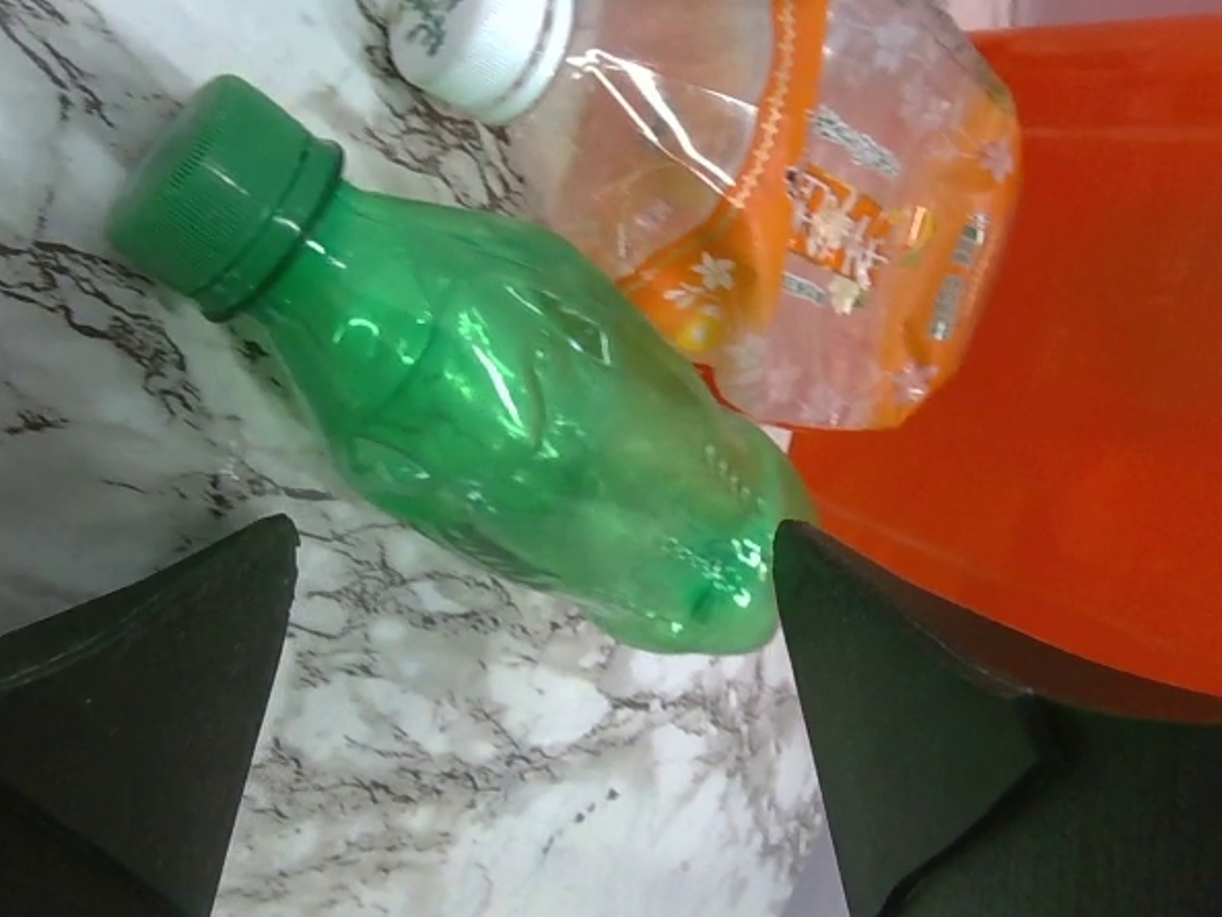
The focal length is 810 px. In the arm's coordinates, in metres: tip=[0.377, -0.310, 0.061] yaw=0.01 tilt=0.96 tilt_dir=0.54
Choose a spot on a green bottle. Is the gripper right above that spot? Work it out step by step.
Green bottle: at (487, 390)
Going straight down, the gripper lands at: (532, 534)
Error right in the picture ~ -0.011 m
Error up in the picture ~ 0.033 m
Picture right, in the arm's axes = (cos(yaw), sin(yaw)) = (cos(0.01), sin(0.01)) = (1.000, 0.010)
Picture up, in the arm's axes = (-sin(yaw), cos(yaw)) = (-0.010, 1.000)
Move = error right * picture right + error up * picture up = -0.011 * (1.000, 0.010) + 0.033 * (-0.010, 1.000) = (-0.011, 0.033) m
Target = tip + move = (0.377, -0.310) + (-0.011, 0.033) = (0.366, -0.277) m
Distance to move = sqrt((-0.011)**2 + 0.033**2) = 0.035 m
Lined up (within 0.02 m)? 0.035 >= 0.02, so no
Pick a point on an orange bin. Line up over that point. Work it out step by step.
Orange bin: at (1045, 495)
Going straight down, the gripper lands at: (532, 534)
Error right in the picture ~ 0.198 m
Error up in the picture ~ -0.059 m, after correcting for the viewing angle (in raw pixels, the point is above the landing spot)
Picture right, in the arm's axes = (cos(yaw), sin(yaw)) = (cos(0.01), sin(0.01)) = (1.000, 0.010)
Picture up, in the arm's axes = (-sin(yaw), cos(yaw)) = (-0.010, 1.000)
Move = error right * picture right + error up * picture up = 0.198 * (1.000, 0.010) + (-0.059) * (-0.010, 1.000) = (0.199, -0.057) m
Target = tip + move = (0.377, -0.310) + (0.199, -0.057) = (0.576, -0.367) m
Distance to move = sqrt(0.199**2 + (-0.057)**2) = 0.207 m
Lined up already (within 0.02 m)? 0.207 >= 0.02, so no
